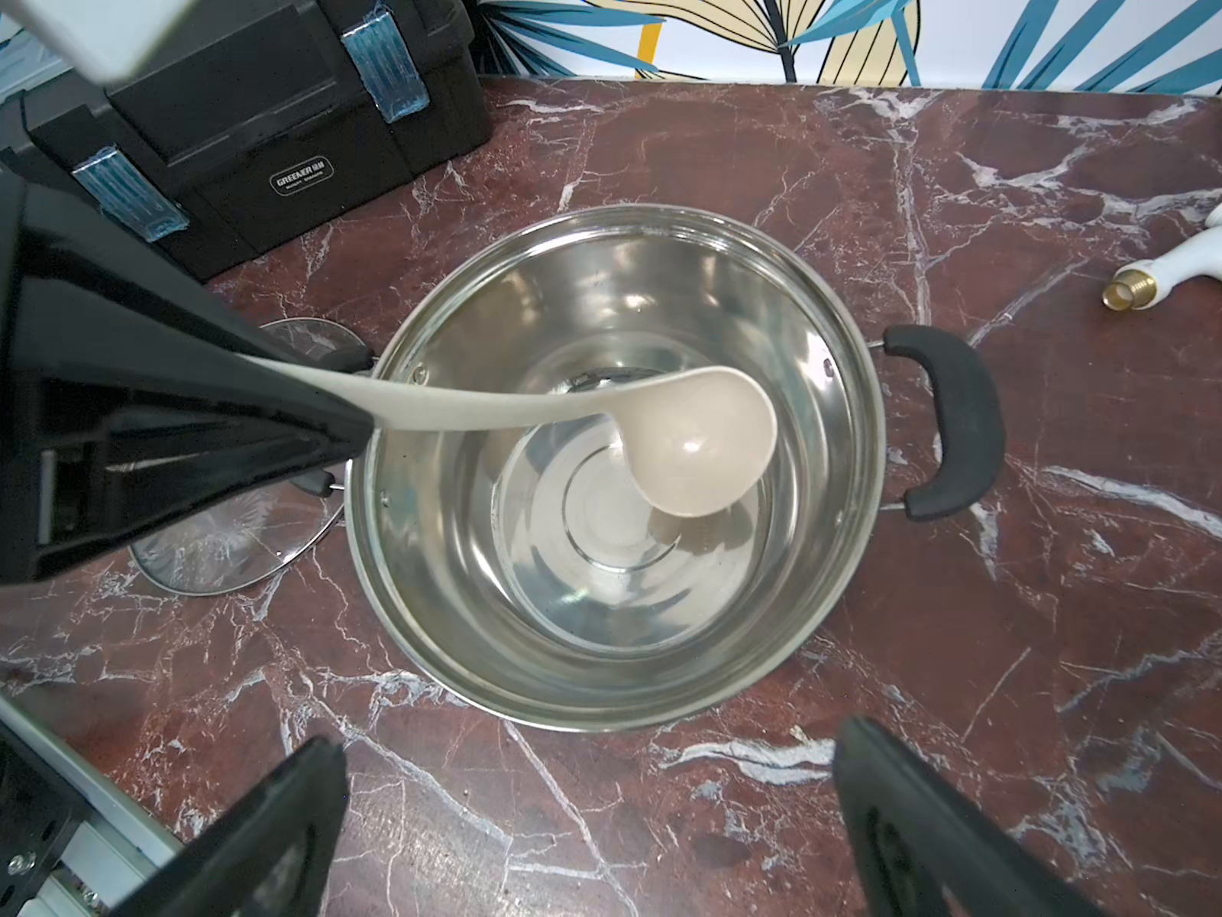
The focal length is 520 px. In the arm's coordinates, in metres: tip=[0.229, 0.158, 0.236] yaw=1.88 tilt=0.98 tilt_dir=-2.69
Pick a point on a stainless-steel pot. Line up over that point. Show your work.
Stainless-steel pot: pixel (592, 613)
Going straight down, the gripper lands at: (669, 752)
Error right in the image ≈ -0.044 m
Error up in the image ≈ 0.072 m
Image right, in the arm's axes = (cos(yaw), sin(yaw)) = (cos(1.88), sin(1.88)) = (-0.304, 0.953)
Image up, in the arm's axes = (-sin(yaw), cos(yaw)) = (-0.953, -0.304)
Move = error right · image right + error up · image up = -0.044 · (-0.304, 0.953) + 0.072 · (-0.953, -0.304) = (-0.055, -0.064) m
Goal = tip + move = (0.229, 0.158) + (-0.055, -0.064) = (0.174, 0.094) m
Distance to move = √((-0.055)² + (-0.064)²) = 0.084 m
Lined up before moving (within 0.02 m)? 0.084 ≥ 0.02, so no
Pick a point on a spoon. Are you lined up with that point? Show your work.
Spoon: pixel (699, 422)
Going straight down, the gripper lands at: (669, 752)
Error right in the image ≈ 0.031 m
Error up in the image ≈ 0.150 m
Image right, in the arm's axes = (cos(yaw), sin(yaw)) = (cos(1.88), sin(1.88)) = (-0.304, 0.953)
Image up, in the arm's axes = (-sin(yaw), cos(yaw)) = (-0.953, -0.304)
Move = error right · image right + error up · image up = 0.031 · (-0.304, 0.953) + 0.150 · (-0.953, -0.304) = (-0.152, -0.016) m
Goal = tip + move = (0.229, 0.158) + (-0.152, -0.016) = (0.077, 0.142) m
Distance to move = √((-0.152)² + (-0.016)²) = 0.153 m
Lined up (within 0.02 m)? 0.153 ≥ 0.02, so no
